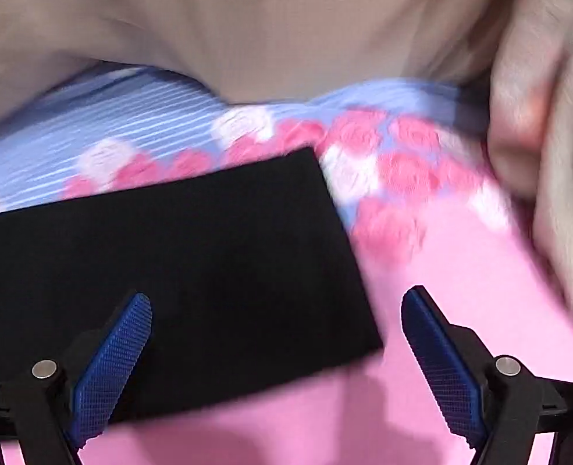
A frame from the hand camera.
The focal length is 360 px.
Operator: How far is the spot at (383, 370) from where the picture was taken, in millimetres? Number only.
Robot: 154
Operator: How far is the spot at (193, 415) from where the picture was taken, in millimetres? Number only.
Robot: 142
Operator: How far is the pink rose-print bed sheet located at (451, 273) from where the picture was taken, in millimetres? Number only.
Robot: 176
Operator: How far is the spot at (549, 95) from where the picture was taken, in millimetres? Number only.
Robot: 150
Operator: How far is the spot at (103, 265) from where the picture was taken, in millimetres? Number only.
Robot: 170
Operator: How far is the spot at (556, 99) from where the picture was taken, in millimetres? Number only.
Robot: 145
